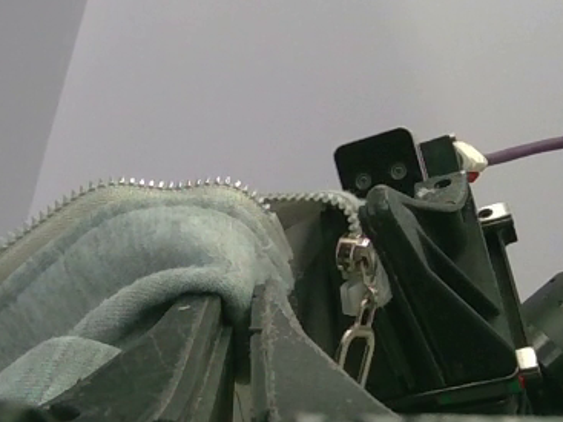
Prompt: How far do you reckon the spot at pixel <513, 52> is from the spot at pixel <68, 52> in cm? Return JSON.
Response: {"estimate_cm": 59.4}

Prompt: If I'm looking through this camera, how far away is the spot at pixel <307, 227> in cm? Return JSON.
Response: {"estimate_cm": 18.4}

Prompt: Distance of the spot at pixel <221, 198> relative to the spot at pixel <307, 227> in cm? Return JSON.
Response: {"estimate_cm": 4.5}

